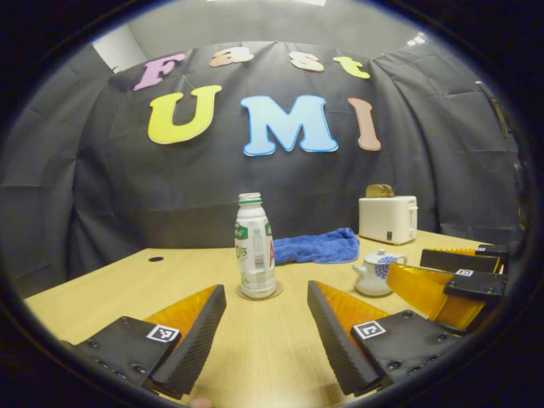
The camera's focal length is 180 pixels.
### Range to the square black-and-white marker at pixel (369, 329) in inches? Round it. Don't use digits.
Two inches.

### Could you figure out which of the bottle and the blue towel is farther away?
The blue towel.

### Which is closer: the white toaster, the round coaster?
The round coaster.

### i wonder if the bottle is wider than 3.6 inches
No.

